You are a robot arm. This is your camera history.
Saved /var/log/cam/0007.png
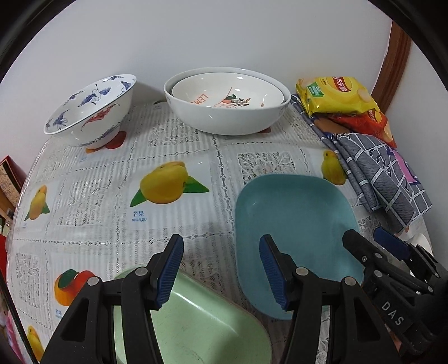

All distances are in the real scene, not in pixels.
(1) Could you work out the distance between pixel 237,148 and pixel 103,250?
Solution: 204mm
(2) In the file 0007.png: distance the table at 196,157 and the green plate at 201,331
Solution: 190mm
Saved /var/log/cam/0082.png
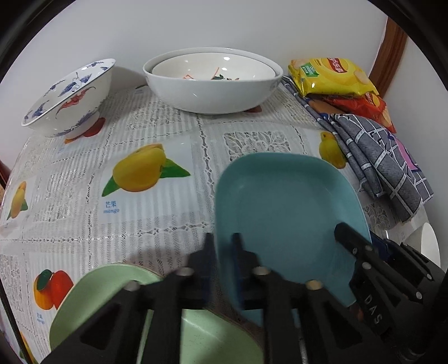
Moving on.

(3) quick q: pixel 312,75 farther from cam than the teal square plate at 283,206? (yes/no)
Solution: yes
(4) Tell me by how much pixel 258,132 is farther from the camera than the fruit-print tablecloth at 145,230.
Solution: 64mm
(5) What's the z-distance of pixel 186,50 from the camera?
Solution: 220mm
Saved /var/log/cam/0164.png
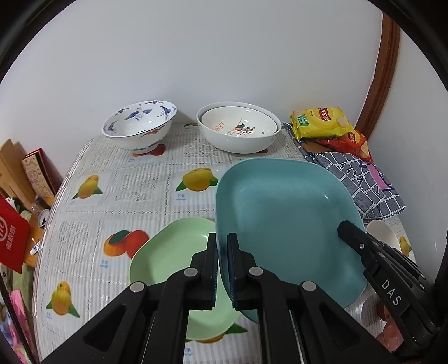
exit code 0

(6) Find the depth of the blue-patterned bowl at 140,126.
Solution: 397mm
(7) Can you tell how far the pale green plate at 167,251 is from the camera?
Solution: 216mm
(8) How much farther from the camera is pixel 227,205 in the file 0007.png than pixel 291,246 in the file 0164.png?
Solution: 46mm
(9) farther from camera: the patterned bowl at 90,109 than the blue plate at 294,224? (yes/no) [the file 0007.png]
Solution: yes
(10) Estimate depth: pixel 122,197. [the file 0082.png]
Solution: 140mm
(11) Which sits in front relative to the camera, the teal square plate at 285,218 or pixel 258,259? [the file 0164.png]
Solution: pixel 258,259
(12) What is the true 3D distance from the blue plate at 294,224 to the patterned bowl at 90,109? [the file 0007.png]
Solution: 402mm
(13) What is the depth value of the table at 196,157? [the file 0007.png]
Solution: 212mm
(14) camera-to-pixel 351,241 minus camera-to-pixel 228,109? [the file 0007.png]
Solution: -54mm
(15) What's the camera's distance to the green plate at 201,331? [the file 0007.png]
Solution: 107mm
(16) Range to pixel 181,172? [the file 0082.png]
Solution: 160mm
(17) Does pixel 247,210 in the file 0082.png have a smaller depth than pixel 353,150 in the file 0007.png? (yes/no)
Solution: yes
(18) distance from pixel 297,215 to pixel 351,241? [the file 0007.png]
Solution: 69mm
